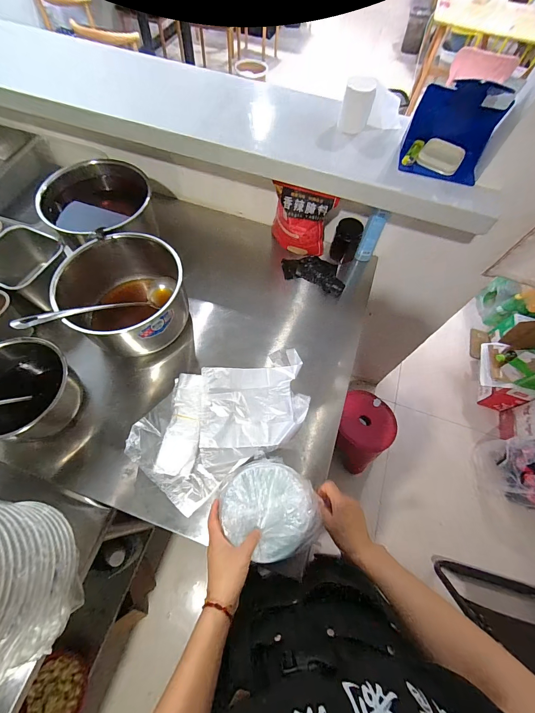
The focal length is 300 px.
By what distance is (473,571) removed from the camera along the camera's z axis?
1347 millimetres

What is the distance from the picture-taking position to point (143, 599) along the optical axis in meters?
1.112

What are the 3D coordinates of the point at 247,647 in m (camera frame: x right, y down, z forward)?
(-0.025, 0.363, 0.369)

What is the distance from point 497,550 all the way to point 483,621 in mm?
605

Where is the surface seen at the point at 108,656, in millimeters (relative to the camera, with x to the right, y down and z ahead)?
(-613, 1160, 1148)

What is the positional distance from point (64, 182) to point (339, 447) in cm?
129.9

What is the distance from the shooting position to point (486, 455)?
1.699m

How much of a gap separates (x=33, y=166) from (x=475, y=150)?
4.073 feet

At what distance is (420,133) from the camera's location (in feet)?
2.097

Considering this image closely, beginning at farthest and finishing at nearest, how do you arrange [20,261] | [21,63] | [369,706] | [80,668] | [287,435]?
[21,63] > [80,668] > [20,261] > [287,435] > [369,706]

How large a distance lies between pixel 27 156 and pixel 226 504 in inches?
46.47

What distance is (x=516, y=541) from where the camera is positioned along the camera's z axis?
1484 millimetres

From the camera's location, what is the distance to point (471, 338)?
1979 millimetres

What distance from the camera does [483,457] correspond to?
1704 mm

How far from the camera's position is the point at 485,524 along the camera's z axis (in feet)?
4.937

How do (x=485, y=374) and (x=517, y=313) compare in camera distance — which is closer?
(x=485, y=374)

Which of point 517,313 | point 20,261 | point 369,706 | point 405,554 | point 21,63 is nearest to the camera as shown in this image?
point 369,706

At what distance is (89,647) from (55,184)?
52.70 inches

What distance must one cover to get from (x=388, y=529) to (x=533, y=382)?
1.041 m

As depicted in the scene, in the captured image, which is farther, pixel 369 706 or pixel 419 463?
pixel 419 463

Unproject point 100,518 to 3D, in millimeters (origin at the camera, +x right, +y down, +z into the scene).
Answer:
(-316, 307, 563)

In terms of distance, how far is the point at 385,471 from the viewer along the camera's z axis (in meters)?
1.469

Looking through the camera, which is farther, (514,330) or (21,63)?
(514,330)
